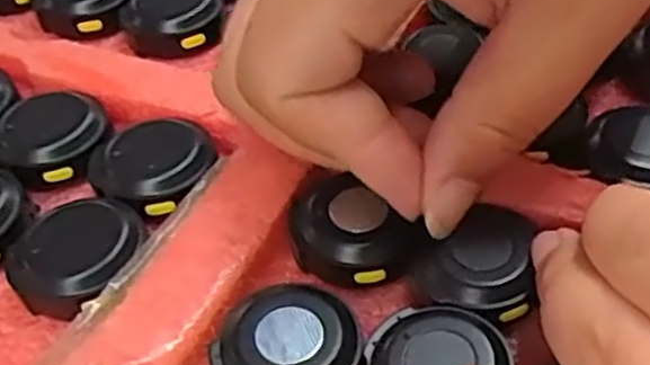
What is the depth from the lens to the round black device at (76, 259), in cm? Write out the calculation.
Opposite edges: (25, 306), (128, 206)
Actual size across the view ≈ 3.3 cm
Apparent size = sqrt((128 - 25)^2 + (306 - 206)^2) = 144 px
Focal length ≈ 810 px
Distance from the camera = focal length * actual size / apparent size = 810 * 3.3 / 144 = 18.6 cm
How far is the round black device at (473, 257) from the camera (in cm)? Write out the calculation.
Opposite edges: (409, 272), (534, 272)
Actual size across the view ≈ 2.8 cm
Apparent size = 534 - 409 = 125 px
Distance from the camera = focal length * actual size / apparent size = 810 * 2.8 / 125 = 18.1 cm
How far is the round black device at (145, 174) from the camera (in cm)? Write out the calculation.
Opposite edges: (187, 120), (117, 200)
Actual size across the view ≈ 2.7 cm
Apparent size = sqrt((187 - 117)^2 + (200 - 120)^2) = 106 px
Distance from the camera = focal length * actual size / apparent size = 810 * 2.7 / 106 = 20.6 cm
